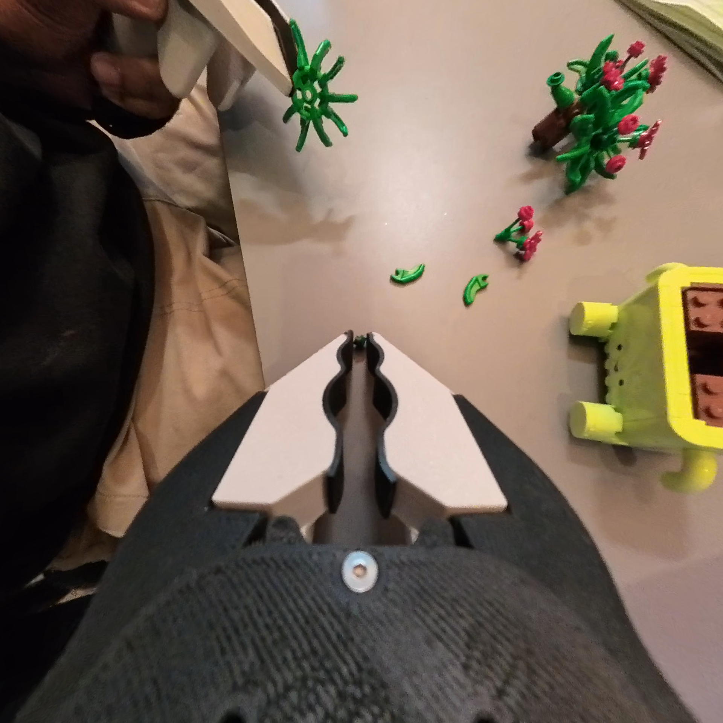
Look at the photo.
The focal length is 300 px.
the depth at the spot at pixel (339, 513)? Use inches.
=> 5.4 in.
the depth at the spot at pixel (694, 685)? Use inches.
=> 4.4 in.
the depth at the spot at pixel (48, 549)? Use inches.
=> 7.3 in.
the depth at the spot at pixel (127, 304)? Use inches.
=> 7.2 in.
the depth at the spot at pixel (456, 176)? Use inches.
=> 7.1 in.
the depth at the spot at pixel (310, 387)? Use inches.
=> 3.8 in.
